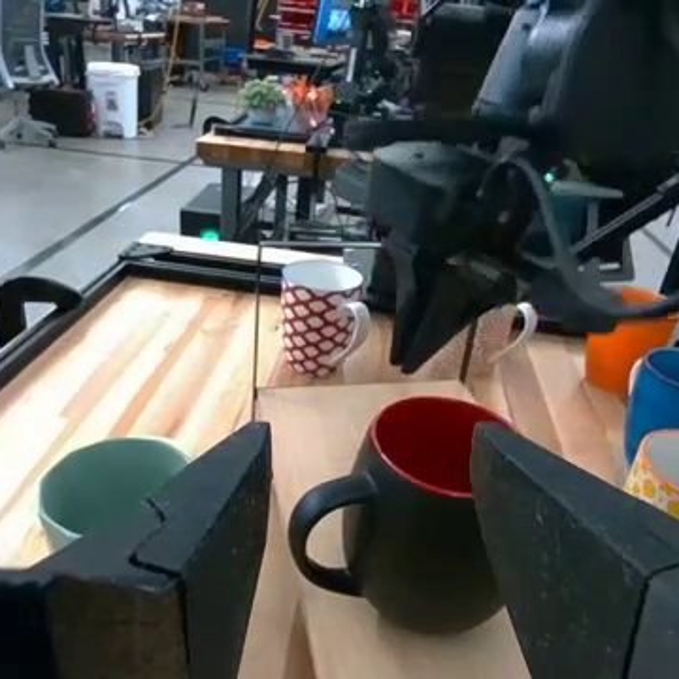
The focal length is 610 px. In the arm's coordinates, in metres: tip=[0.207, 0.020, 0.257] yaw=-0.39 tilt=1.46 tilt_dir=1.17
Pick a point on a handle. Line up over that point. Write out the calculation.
Handle: at (347, 491)
Where the gripper would land: below the picture
Offset right in the picture ≈ 0.011 m
Offset up in the picture ≈ 0.147 m
Picture right, in the arm's axes = (cos(yaw), sin(yaw)) = (cos(-0.39), sin(-0.39)) = (0.925, -0.380)
Picture up, in the arm's axes = (-sin(yaw), cos(yaw)) = (0.380, 0.925)
Move = offset right × picture right + offset up × picture up = 0.011 × (0.925, -0.380) + 0.147 × (0.380, 0.925) = (0.066, 0.132) m
Goal = tip + move = (0.207, 0.020) + (0.066, 0.132) = (0.273, 0.152) m
Distance to move = √(0.066² + 0.132²) = 0.148 m
Lined up to begin with (within 0.02 m)? 0.148 ≥ 0.02, so no
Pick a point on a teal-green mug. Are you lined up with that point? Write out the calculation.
Teal-green mug: at (97, 487)
Where the gripper would land: below the picture
Offset right in the picture ≈ -0.138 m
Offset up in the picture ≈ 0.215 m
Picture right, in the arm's axes = (cos(yaw), sin(yaw)) = (cos(-0.39), sin(-0.39)) = (0.925, -0.380)
Picture up, in the arm's axes = (-sin(yaw), cos(yaw)) = (0.380, 0.925)
Move = offset right × picture right + offset up × picture up = -0.138 × (0.925, -0.380) + 0.215 × (0.380, 0.925) = (-0.046, 0.251) m
Goal = tip + move = (0.207, 0.020) + (-0.046, 0.251) = (0.161, 0.271) m
Distance to move = √((-0.046)² + 0.251²) = 0.255 m
Lined up (within 0.02 m)? 0.255 ≥ 0.02, so no
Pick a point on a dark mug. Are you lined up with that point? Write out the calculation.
Dark mug: at (419, 572)
Where the gripper would land: below the picture
Offset right in the picture ≈ 0.047 m
Offset up in the picture ≈ 0.127 m
Picture right, in the arm's axes = (cos(yaw), sin(yaw)) = (cos(-0.39), sin(-0.39)) = (0.925, -0.380)
Picture up, in the arm's axes = (-sin(yaw), cos(yaw)) = (0.380, 0.925)
Move = offset right × picture right + offset up × picture up = 0.047 × (0.925, -0.380) + 0.127 × (0.380, 0.925) = (0.092, 0.100) m
Goal = tip + move = (0.207, 0.020) + (0.092, 0.100) = (0.299, 0.120) m
Distance to move = √(0.092² + 0.100²) = 0.136 m
Lined up (within 0.02 m)? 0.136 ≥ 0.02, so no
